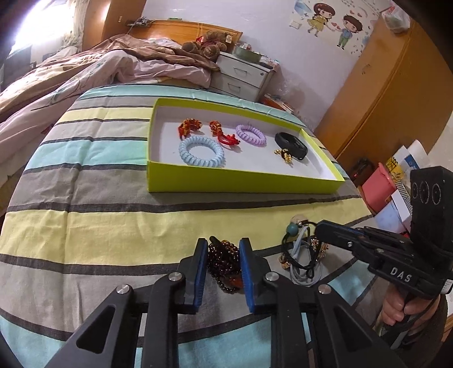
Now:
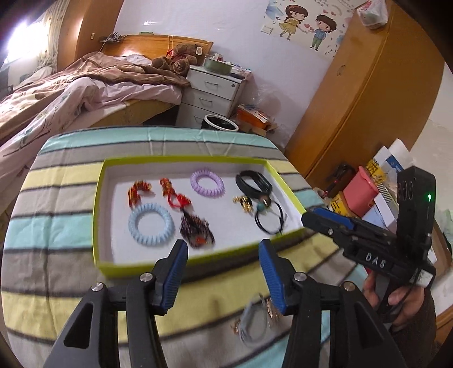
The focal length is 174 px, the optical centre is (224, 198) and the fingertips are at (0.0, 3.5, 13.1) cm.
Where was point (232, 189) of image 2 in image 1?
[272, 144]
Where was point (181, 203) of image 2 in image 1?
[230, 142]
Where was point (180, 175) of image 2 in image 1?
[226, 125]
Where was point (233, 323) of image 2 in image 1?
[281, 255]
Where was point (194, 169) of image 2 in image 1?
[238, 123]
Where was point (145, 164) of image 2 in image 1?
[194, 109]
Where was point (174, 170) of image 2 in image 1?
[221, 119]
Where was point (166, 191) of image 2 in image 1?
[216, 132]
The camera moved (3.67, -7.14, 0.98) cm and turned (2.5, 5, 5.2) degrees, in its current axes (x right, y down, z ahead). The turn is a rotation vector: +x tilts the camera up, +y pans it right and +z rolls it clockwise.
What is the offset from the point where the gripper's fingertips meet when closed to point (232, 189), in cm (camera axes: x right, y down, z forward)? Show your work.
Same point in image 1: (272, 144)
Lens distortion: too large to triangulate
Estimated depth ≈ 27.7 cm
Right of the camera ≈ 1.2 cm
Down from the camera ≈ -1.3 cm
Offset = (right, down, depth) − fingertips = (1.2, -1.3, 27.7) − (0.0, 3.5, 13.1) = (1.2, -4.8, 14.6) cm
Between the fingers? no
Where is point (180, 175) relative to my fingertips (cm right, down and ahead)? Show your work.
Same point in image 1: (226, 125)
Lens distortion: too large to triangulate
Estimated depth ≈ 26.0 cm
Right of the camera = (x − centre x) × depth / focal length = (180 − 224) × 26.0 / 174 = -6.6 cm
Down from the camera = (y − centre y) × depth / focal length = (175 − 198) × 26.0 / 174 = -3.4 cm
Offset = (right, down, depth) − fingertips = (-6.6, -3.4, 26.0) − (0.0, 3.5, 13.1) = (-6.6, -6.9, 12.9) cm
Between the fingers? no
